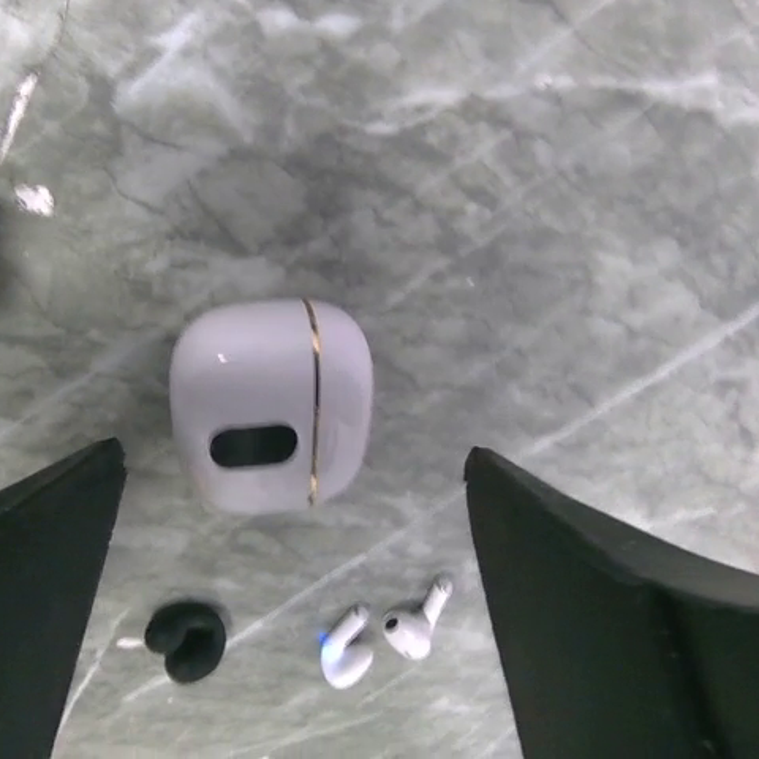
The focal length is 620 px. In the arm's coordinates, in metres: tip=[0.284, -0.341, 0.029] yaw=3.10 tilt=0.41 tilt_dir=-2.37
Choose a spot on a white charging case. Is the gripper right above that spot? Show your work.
White charging case: at (272, 375)
Going straight down, the gripper lands at: (292, 456)
Offset right in the image ≈ -0.006 m
Offset up in the image ≈ 0.029 m
Image right, in the arm's axes = (cos(yaw), sin(yaw)) = (cos(3.10), sin(3.10)) = (-0.999, 0.042)
Image up, in the arm's axes = (-sin(yaw), cos(yaw)) = (-0.042, -0.999)
Move = offset right × image right + offset up × image up = -0.006 × (-0.999, 0.042) + 0.029 × (-0.042, -0.999) = (0.005, -0.029) m
Target = tip + move = (0.284, -0.341) + (0.005, -0.029) = (0.289, -0.370) m
Length of the move = √(0.005² + (-0.029)²) = 0.029 m
Lined up (within 0.02 m)? 0.029 ≥ 0.02, so no
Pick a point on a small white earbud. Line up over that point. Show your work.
Small white earbud: at (345, 660)
Going straight down, the gripper lands at: (292, 456)
Offset right in the image ≈ 0.018 m
Offset up in the image ≈ -0.101 m
Image right, in the arm's axes = (cos(yaw), sin(yaw)) = (cos(3.10), sin(3.10)) = (-0.999, 0.042)
Image up, in the arm's axes = (-sin(yaw), cos(yaw)) = (-0.042, -0.999)
Move = offset right × image right + offset up × image up = 0.018 × (-0.999, 0.042) + (-0.101) × (-0.042, -0.999) = (-0.014, 0.102) m
Target = tip + move = (0.284, -0.341) + (-0.014, 0.102) = (0.270, -0.239) m
Length of the move = √((-0.014)² + 0.102²) = 0.103 m
Already lined up (within 0.02 m)? 0.103 ≥ 0.02, so no
